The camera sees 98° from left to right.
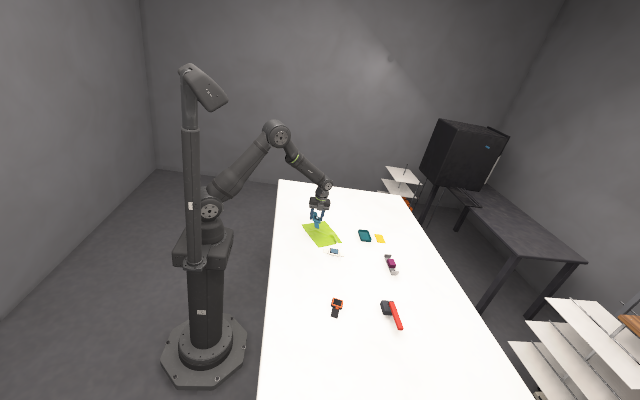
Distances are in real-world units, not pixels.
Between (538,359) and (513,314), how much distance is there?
2.072 ft

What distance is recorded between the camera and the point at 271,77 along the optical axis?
117.81 inches

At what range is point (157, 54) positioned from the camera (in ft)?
9.189

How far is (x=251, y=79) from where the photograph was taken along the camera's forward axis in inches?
117.57

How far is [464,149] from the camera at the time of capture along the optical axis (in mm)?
2582

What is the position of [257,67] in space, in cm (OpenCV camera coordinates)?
(-65.3, -138.3, 293.3)

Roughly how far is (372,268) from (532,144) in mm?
2711

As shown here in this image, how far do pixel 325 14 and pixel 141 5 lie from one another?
170.9cm

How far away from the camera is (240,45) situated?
282.0 centimetres

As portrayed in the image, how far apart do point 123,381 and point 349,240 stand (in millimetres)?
1397

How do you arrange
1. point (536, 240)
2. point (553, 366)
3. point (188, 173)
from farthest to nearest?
point (536, 240) > point (553, 366) > point (188, 173)

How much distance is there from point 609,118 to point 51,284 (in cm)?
437.6

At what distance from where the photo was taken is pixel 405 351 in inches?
42.54

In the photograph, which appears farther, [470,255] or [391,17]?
[470,255]

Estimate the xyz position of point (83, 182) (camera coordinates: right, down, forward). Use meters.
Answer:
(-1.802, -0.133, 2.140)

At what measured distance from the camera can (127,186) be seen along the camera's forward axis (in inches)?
109.89

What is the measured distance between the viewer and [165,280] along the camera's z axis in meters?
2.045

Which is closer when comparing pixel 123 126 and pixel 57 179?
pixel 57 179

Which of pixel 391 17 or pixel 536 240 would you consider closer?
pixel 536 240

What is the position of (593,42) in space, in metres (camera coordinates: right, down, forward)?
(2.465, -1.420, 2.532)

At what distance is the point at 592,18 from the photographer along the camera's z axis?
256.7 centimetres

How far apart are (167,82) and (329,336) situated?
3030 millimetres

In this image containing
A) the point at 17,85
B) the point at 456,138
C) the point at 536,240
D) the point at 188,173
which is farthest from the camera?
the point at 456,138
